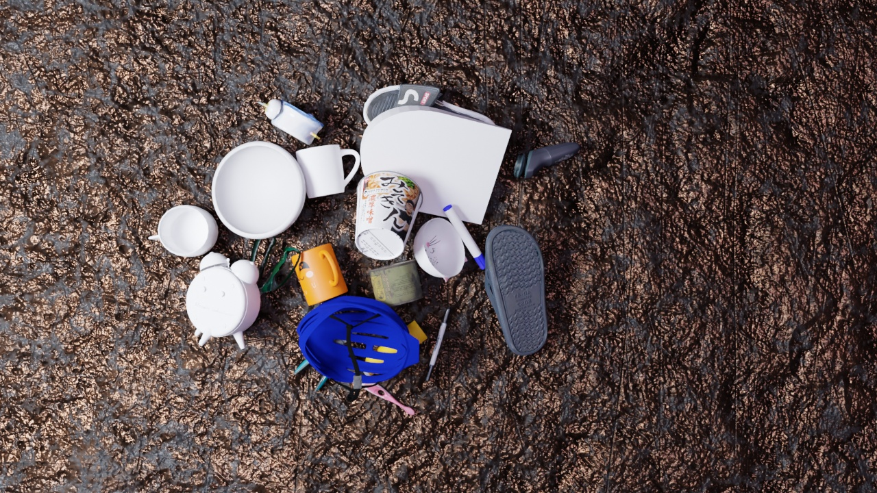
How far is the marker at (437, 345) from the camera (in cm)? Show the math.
Opposite edges: (449, 308), (426, 381)
True size parallel to the image plane ≈ 14.8 cm
Size in the image = √((449 − 426)² + (381 − 308)²) = 77 px
Focal length ≈ 630 px
Depth = focal length × true size / size in the image = 630 × 14.8 / 77 = 121.1 cm
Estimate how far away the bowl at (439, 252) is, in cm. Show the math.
Opposite edges: (439, 217), (439, 277)
True size parallel to the image plane ≈ 11.4 cm
Size in the image = 277 − 217 = 60 px
Depth = focal length × true size / size in the image = 630 × 11.4 / 60 = 119.7 cm
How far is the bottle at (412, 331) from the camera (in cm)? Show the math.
Opposite edges: (366, 361), (419, 325)
True size parallel to the image plane ≈ 12.2 cm
Size in the image = √((419 − 366)² + (361 − 325)²) = 64 px
Depth = focal length × true size / size in the image = 630 × 12.2 / 64 = 120.1 cm
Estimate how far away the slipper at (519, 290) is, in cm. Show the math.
Opposite edges: (511, 226), (519, 355)
True size parallel to the image plane ≈ 25.0 cm
Size in the image = √((519 − 511)² + (355 − 226)²) = 129 px
Depth = focal length × true size / size in the image = 630 × 25.0 / 129 = 122.1 cm
